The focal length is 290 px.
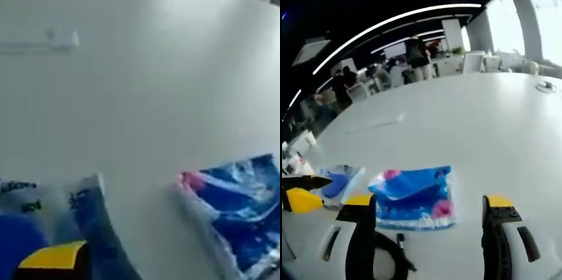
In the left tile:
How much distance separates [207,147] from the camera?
0.289 metres

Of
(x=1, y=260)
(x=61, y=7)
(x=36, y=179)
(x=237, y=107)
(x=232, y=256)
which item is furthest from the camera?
(x=61, y=7)

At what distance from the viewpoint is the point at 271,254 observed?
20.6cm

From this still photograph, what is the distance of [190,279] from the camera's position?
18.5cm

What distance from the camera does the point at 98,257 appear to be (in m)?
0.163

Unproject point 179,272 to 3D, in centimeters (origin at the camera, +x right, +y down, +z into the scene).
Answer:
(2.4, 9.5, 18.7)

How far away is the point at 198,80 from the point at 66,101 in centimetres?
19.0

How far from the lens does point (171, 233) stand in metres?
0.209

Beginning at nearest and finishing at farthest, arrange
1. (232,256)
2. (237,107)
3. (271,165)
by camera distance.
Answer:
(232,256)
(271,165)
(237,107)

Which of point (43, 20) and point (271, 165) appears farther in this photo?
point (43, 20)

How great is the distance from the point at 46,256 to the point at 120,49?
0.329m

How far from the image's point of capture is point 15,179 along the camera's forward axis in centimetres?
20.6

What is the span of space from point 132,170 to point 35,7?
33.7 centimetres

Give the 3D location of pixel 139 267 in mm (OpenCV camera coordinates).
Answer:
(-4, 87, 184)

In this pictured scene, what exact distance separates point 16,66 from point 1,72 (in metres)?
0.020

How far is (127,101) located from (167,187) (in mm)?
112

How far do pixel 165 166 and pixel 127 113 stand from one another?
0.235 ft

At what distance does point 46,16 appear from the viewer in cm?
39.6

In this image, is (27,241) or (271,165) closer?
(27,241)

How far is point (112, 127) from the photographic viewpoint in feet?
0.898

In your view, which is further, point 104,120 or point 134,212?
point 104,120

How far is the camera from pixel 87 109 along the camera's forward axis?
0.924ft

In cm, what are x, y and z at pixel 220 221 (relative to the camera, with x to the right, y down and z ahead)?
(5.3, 5.7, 18.6)
